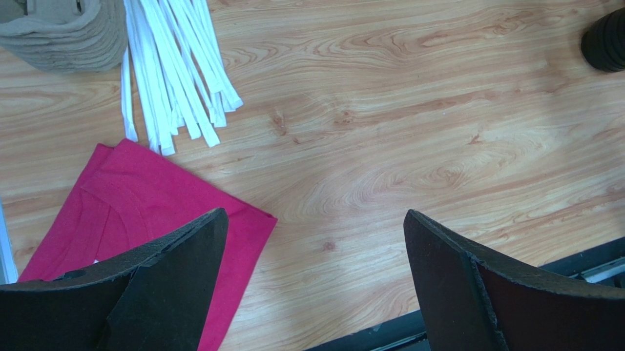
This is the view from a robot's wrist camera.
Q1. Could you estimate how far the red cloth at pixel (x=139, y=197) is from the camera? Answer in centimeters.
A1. About 35.6 centimeters

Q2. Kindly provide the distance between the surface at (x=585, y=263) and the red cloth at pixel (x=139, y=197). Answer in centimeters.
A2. About 63.3 centimeters

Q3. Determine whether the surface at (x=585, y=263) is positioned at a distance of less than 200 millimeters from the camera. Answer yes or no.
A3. No

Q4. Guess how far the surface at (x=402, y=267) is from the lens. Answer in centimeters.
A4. About 42.5 centimeters

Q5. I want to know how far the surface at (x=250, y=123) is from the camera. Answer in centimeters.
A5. About 40.7 centimeters

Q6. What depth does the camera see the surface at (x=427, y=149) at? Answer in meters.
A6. About 0.446 meters

